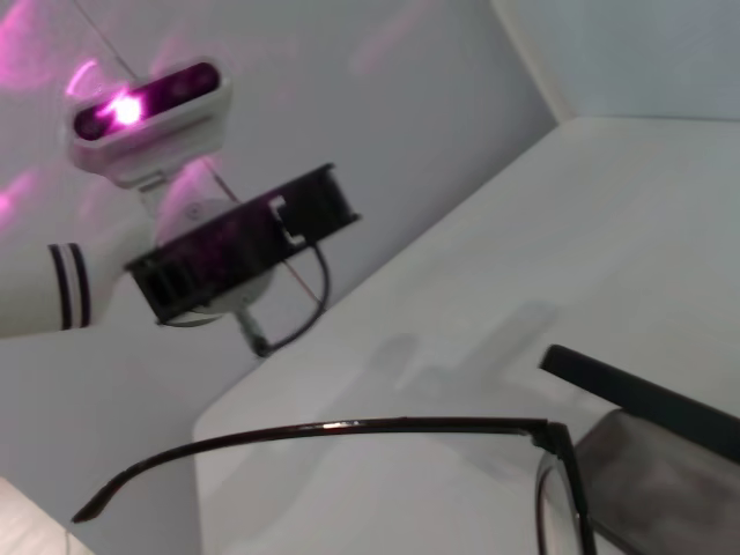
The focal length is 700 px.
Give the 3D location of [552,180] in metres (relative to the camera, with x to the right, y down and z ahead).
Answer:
(0.188, -0.107, 0.760)

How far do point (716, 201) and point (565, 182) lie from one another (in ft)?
0.626

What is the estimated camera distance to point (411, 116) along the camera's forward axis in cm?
77.0

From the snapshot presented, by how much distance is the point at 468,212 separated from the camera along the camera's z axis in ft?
2.676

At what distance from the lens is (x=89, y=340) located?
0.719 m

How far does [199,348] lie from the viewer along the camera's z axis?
2.492 feet

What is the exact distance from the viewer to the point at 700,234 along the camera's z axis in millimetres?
546

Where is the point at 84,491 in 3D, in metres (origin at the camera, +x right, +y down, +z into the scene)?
(-0.316, 0.230, 0.764)

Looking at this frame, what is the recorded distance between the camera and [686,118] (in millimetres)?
707

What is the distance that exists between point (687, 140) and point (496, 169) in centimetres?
21.8

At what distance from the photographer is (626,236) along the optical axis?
1.964ft

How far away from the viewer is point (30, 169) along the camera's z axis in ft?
2.183

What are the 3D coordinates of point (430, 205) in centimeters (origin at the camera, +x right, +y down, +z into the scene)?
(6.1, -8.6, 80.7)

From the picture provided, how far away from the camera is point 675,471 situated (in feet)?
1.243

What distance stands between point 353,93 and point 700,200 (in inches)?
14.09

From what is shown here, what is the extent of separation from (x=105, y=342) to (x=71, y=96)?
0.805ft

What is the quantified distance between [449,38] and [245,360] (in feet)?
1.367

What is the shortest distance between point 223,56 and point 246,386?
1.159ft
